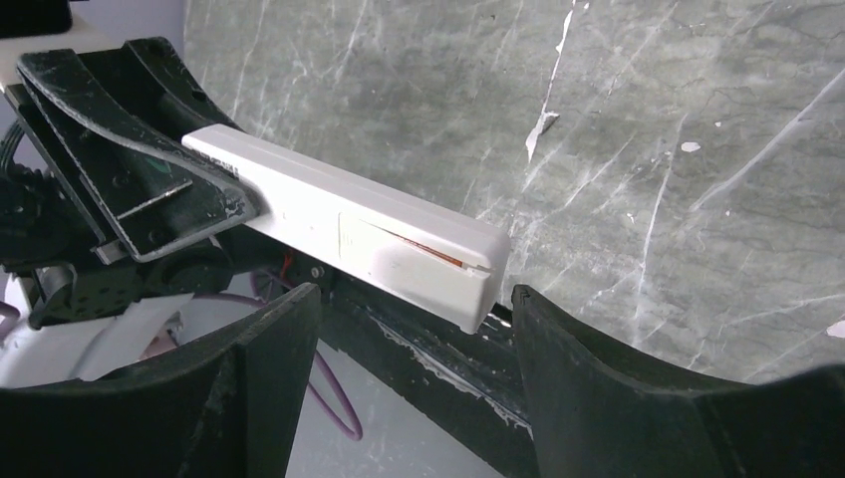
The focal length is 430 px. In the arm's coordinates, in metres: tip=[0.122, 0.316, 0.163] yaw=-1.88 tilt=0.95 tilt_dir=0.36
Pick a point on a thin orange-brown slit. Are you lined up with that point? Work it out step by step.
Thin orange-brown slit: pixel (428, 250)
Going straight down, the gripper lands at: (428, 286)
Offset right in the picture ≈ 0.004 m
Offset up in the picture ≈ 0.015 m
Picture right, in the arm's axes = (cos(yaw), sin(yaw)) = (cos(-1.88), sin(-1.88)) = (-0.304, -0.953)
Picture up, in the arm's axes = (-sin(yaw), cos(yaw)) = (0.953, -0.304)
Move = offset right × picture right + offset up × picture up = 0.004 × (-0.304, -0.953) + 0.015 × (0.953, -0.304) = (0.013, -0.008) m
Target = tip + move = (0.122, 0.316) + (0.013, -0.008) = (0.135, 0.308) m
Distance to move = √(0.013² + (-0.008)²) = 0.015 m
Lined up (within 0.02 m)? 0.015 < 0.02, so yes
